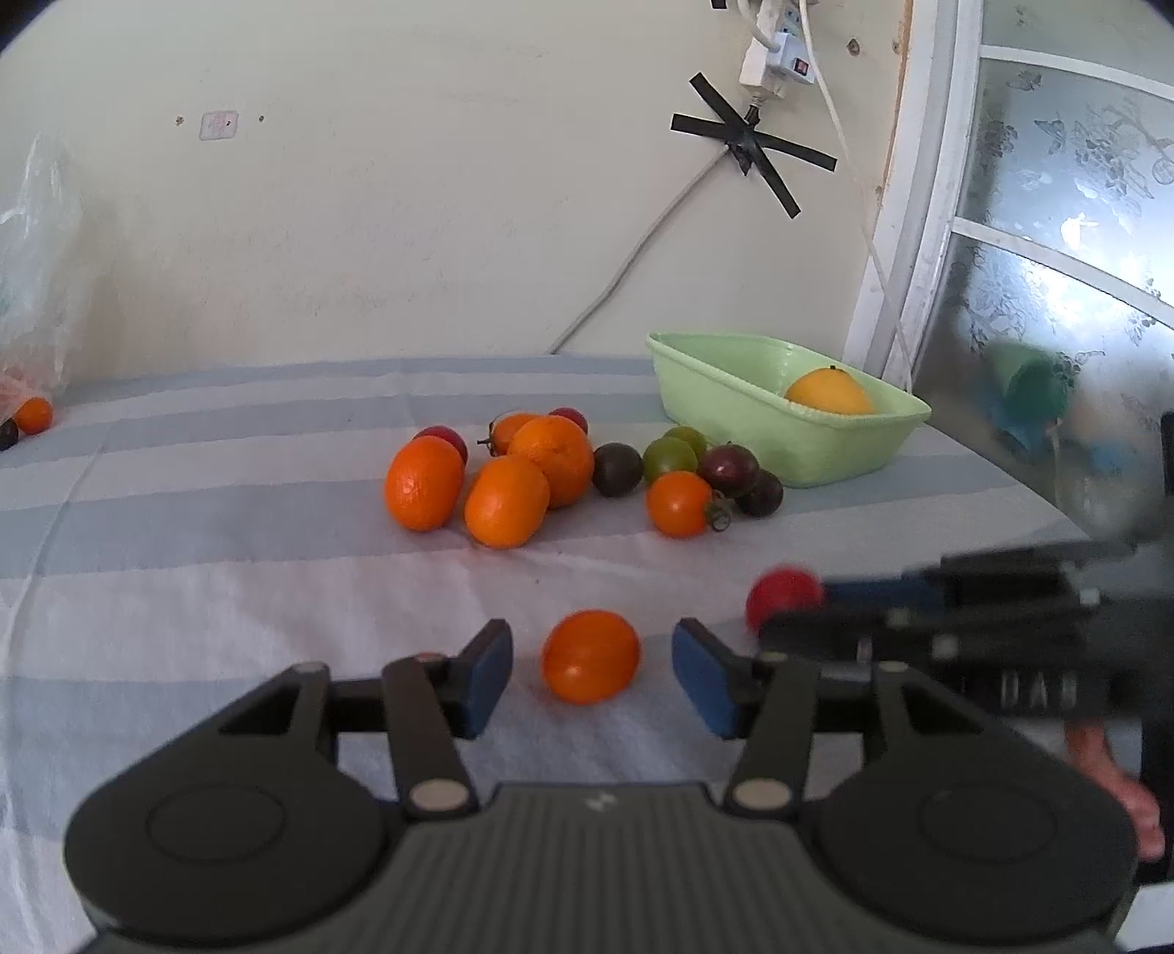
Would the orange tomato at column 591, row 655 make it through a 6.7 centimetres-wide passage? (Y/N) Y
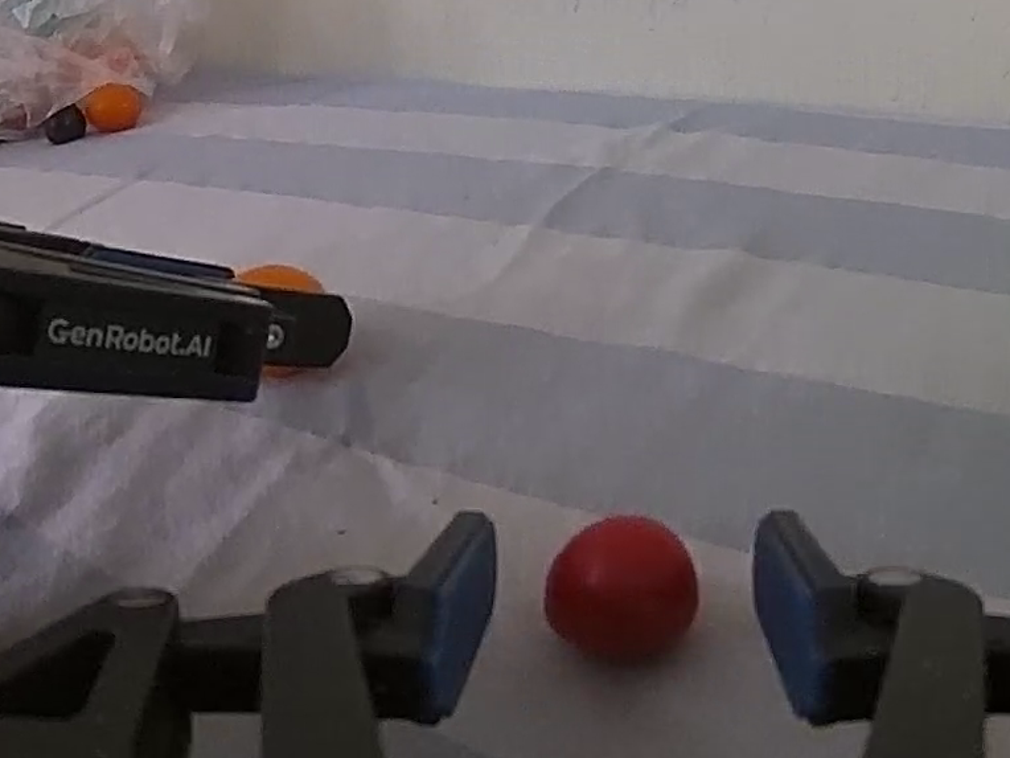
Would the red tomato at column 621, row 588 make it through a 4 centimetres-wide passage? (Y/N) Y
